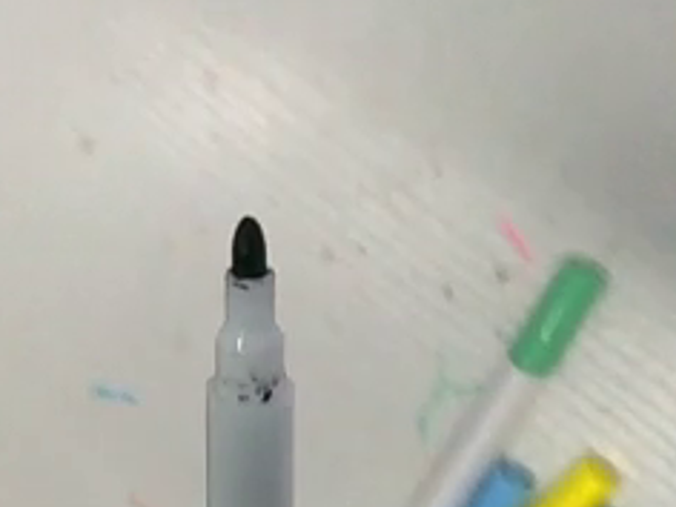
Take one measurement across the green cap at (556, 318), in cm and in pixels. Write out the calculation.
True span ≈ 3.3 cm
Edge pixels: (525, 369), (591, 262)
Apparent span = √((591 − 525)² + (369 − 262)²) = 126 px
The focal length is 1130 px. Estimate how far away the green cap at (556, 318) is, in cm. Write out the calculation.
Distance = focal length × true span ÷ apparent span = 1130 × 3.3 ÷ 126 = 29.6 cm
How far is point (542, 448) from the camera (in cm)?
30.9
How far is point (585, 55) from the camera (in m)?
0.281
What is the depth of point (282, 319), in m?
0.334
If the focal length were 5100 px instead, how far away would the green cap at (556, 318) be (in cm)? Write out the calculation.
Distance = focal length × true span ÷ apparent span = 5100 × 3.3 ÷ 126 = 133.6 cm
